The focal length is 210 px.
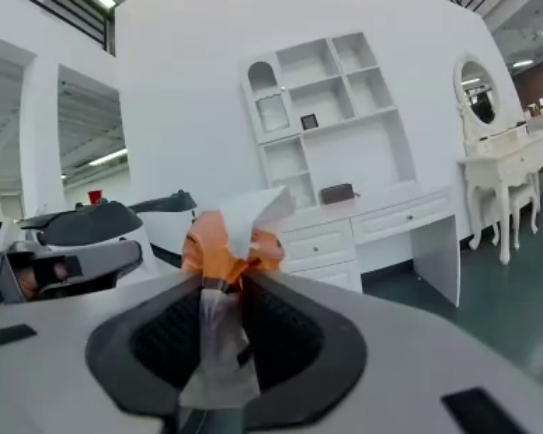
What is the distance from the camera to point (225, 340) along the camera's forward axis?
4.38 inches

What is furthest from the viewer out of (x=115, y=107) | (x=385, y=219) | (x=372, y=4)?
(x=115, y=107)

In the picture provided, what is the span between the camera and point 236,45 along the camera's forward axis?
1.438 m

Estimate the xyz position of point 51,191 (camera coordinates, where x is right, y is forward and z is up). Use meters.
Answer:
(-1.443, 0.952, 0.081)

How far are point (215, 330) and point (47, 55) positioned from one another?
2.238 m

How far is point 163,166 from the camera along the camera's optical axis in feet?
5.734

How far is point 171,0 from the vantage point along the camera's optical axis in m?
1.366

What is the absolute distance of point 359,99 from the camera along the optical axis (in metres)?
1.458

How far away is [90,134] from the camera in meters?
2.670

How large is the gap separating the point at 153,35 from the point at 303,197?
2277mm

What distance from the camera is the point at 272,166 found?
166.0 centimetres

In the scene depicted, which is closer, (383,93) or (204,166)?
(383,93)

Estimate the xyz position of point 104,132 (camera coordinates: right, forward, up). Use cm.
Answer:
(-295.6, 281.9, 138.6)

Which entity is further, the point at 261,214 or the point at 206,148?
the point at 206,148

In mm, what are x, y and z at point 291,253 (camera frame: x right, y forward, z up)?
(103, 1138, -190)

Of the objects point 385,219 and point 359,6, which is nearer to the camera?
point 385,219

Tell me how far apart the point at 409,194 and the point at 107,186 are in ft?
16.912

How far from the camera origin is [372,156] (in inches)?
61.90

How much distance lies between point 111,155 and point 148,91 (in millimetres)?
2690

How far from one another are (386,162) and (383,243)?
638 millimetres

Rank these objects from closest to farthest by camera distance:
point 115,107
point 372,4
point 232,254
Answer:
point 232,254 → point 372,4 → point 115,107

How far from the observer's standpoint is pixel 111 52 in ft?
5.166

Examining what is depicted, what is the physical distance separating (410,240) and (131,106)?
289.1cm
